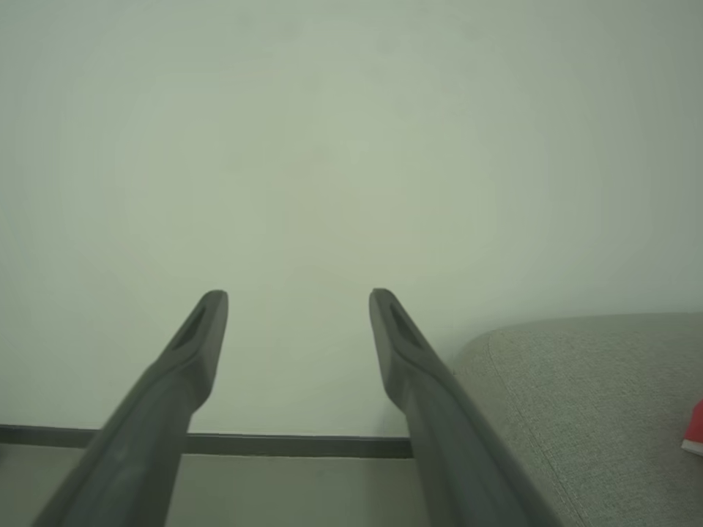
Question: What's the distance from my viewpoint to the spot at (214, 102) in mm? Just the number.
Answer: 377

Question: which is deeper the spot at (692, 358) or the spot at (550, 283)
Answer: spot at (550, 283)

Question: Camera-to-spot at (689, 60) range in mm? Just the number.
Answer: 369

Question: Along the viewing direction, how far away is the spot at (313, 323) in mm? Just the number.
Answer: 494

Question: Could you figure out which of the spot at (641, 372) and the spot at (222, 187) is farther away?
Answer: spot at (222, 187)

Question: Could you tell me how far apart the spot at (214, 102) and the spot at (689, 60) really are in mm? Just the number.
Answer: 467

